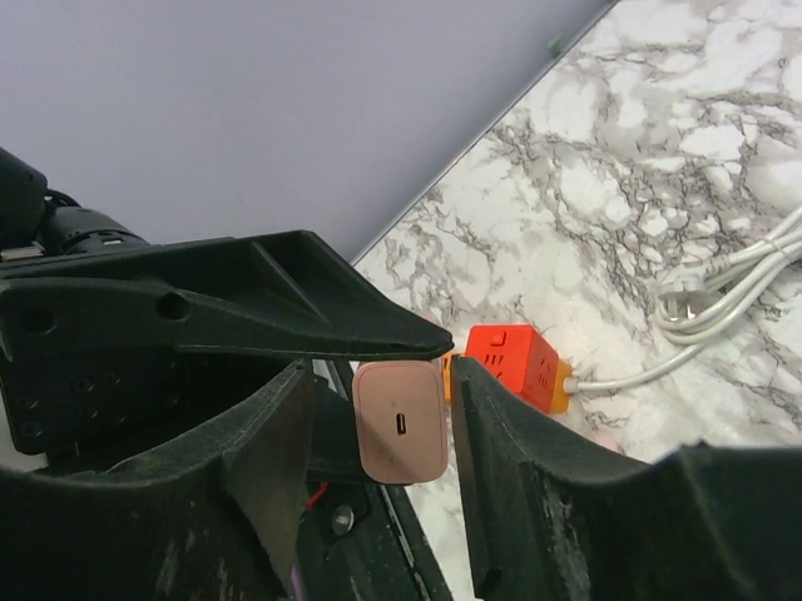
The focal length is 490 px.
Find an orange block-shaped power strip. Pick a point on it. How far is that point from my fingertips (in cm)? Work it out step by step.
Where the fingertips would meet: pixel (385, 368), depth ≈ 14.9 cm
Orange block-shaped power strip: pixel (514, 351), depth ≈ 39.4 cm
Ahead = object depth - fingertip depth = 39.4 - 14.9 = 24.5 cm
Right of the fingertips ≈ 9.4 cm
Down from the fingertips ≈ 1.8 cm
Total distance = sqrt(ahead^2 + right^2 + down^2) = sqrt(24.5^2 + 9.4^2 + 1.8^2) = 26.3 cm
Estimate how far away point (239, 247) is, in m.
0.178
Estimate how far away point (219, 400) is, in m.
0.176
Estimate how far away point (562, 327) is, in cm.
47.9
